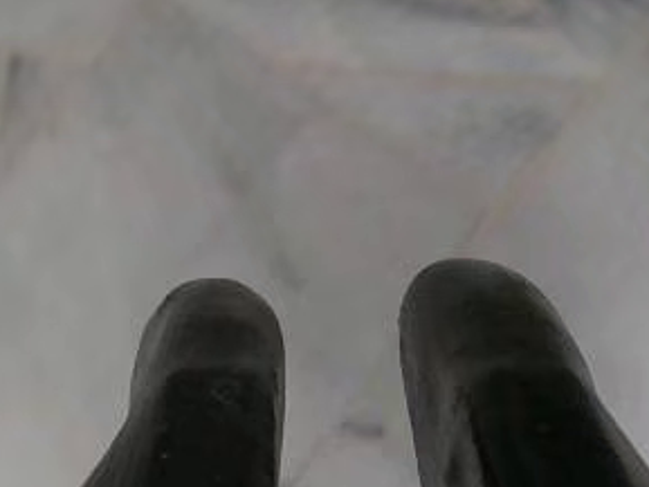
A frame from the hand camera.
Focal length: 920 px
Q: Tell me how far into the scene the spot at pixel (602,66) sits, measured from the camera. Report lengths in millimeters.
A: 696 millimeters.
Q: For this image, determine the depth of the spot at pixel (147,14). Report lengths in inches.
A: 27.5 inches.
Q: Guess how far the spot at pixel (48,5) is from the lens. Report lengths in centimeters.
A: 70.0 centimeters.
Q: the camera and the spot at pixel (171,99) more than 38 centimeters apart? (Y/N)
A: Y.
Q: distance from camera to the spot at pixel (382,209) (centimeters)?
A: 67.7 centimeters.
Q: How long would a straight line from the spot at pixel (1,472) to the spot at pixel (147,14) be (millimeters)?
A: 363 millimeters.
